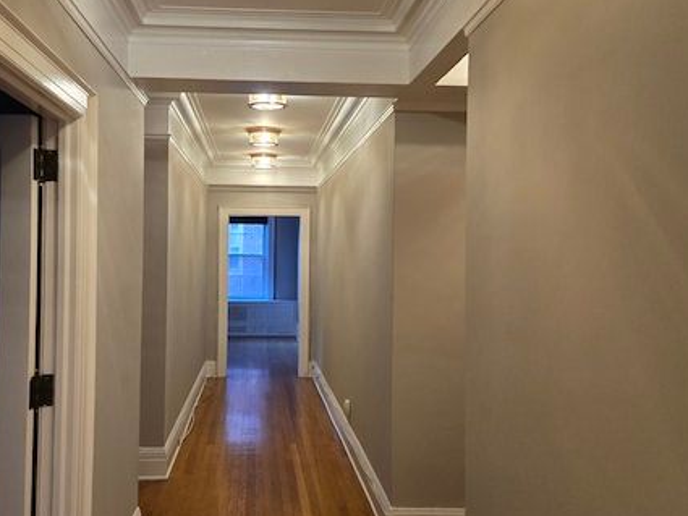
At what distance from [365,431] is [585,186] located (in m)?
2.96

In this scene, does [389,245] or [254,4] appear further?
[389,245]

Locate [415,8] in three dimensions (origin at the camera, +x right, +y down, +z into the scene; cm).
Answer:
(27, -97, 226)

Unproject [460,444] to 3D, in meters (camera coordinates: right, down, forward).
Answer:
(0.60, 0.97, 3.15)

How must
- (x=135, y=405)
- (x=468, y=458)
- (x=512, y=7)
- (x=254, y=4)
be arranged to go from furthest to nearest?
(x=135, y=405) → (x=254, y=4) → (x=468, y=458) → (x=512, y=7)

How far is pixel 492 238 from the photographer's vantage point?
1725mm

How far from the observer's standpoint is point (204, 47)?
96.2 inches

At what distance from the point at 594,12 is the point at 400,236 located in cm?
195

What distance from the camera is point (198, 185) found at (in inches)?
228

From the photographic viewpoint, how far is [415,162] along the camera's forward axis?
306 centimetres

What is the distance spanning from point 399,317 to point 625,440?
2.01m

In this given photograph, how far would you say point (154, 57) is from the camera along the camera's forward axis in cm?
243

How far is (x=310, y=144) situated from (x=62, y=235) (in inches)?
160

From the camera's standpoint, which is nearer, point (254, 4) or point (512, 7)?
point (512, 7)

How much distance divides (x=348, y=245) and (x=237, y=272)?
6.40m

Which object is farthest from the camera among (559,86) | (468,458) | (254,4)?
(254,4)

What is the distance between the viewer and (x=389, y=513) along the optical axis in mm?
3097

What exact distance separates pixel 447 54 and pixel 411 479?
2122mm

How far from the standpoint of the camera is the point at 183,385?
4826mm

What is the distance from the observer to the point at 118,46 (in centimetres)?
224

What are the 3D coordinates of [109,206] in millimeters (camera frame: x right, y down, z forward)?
(-908, -200, 2174)

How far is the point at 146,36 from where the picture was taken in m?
2.42

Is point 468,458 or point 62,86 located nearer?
point 62,86
